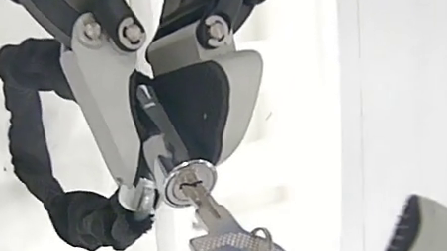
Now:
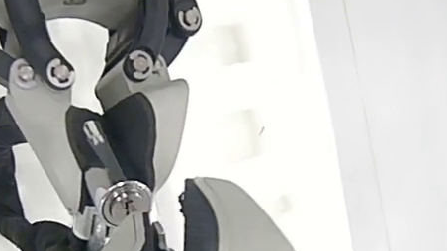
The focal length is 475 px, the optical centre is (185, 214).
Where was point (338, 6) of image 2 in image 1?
out of view
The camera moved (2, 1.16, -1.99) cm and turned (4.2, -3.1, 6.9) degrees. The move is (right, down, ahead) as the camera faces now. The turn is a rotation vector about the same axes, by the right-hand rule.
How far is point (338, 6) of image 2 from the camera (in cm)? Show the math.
Same point in image 1: out of view, so can't triangulate
Depth by eye ~ 131.3 cm
